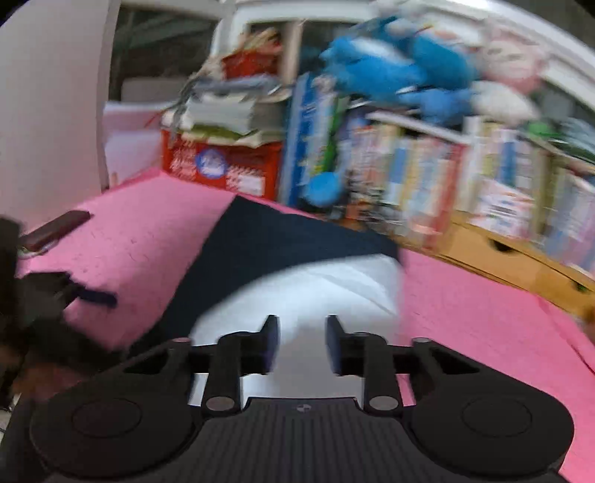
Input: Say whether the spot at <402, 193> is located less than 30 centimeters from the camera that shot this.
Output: no
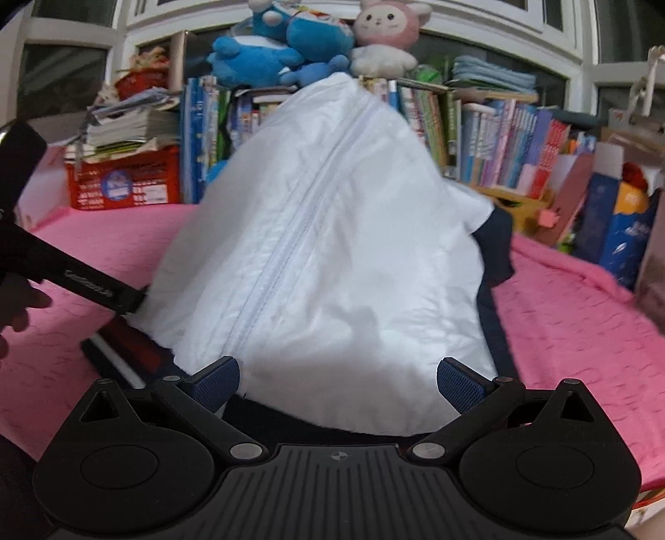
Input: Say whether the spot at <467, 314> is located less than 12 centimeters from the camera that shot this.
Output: no
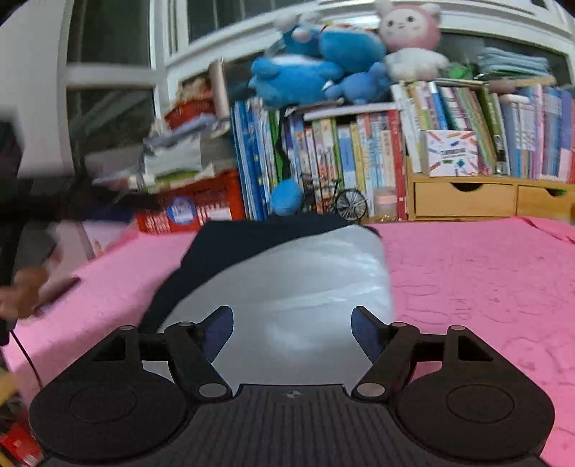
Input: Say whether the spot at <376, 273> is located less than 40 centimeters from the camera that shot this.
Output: yes
